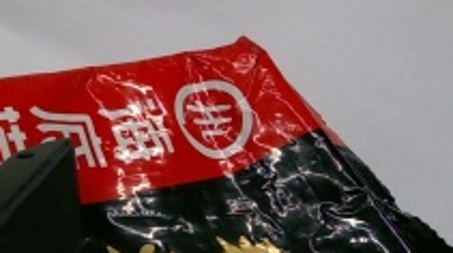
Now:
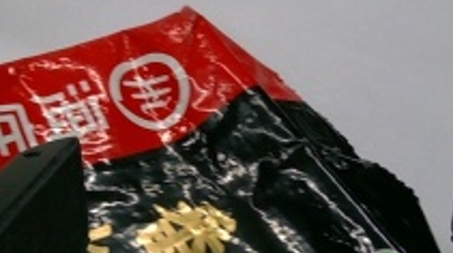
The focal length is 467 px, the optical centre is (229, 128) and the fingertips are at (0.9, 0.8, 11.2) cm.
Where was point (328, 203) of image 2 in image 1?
out of view
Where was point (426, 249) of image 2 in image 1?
out of view
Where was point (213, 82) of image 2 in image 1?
[278, 119]
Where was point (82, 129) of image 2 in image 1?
[148, 150]
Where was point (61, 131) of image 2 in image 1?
[127, 150]
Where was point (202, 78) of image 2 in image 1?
[266, 113]
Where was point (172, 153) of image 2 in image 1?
[232, 185]
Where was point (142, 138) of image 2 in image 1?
[204, 166]
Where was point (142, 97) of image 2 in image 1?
[203, 123]
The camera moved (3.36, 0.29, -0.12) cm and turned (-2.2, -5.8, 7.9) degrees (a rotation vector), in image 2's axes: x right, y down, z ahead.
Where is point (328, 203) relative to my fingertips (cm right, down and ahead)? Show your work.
Match in image 1: out of view, so can't triangulate
Estimated depth ≈ 12.3 cm
Right of the camera = (x − centre x) × depth / focal length = (328 − 229) × 12.3 / 467 = 2.6 cm
Down from the camera = (y − centre y) × depth / focal length = (203 − 128) × 12.3 / 467 = 2.0 cm
Offset = (right, down, depth) − fingertips = (2.6, 2.0, 12.3) − (0.9, 0.8, 11.2) = (1.7, 1.2, 1.1) cm
If I closed now, would that point be between the fingertips? maybe
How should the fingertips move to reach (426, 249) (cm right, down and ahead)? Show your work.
Match in image 1: out of view, so can't triangulate
Estimated depth ≈ 12.3 cm
Right of the camera = (x − centre x) × depth / focal length = (426 − 229) × 12.3 / 467 = 5.2 cm
Down from the camera = (y − centre y) × depth / focal length = (249 − 128) × 12.3 / 467 = 3.2 cm
Offset = (right, down, depth) − fingertips = (5.2, 3.2, 12.3) − (0.9, 0.8, 11.2) = (4.3, 2.4, 1.1) cm
If I closed now, would that point be between the fingertips? no
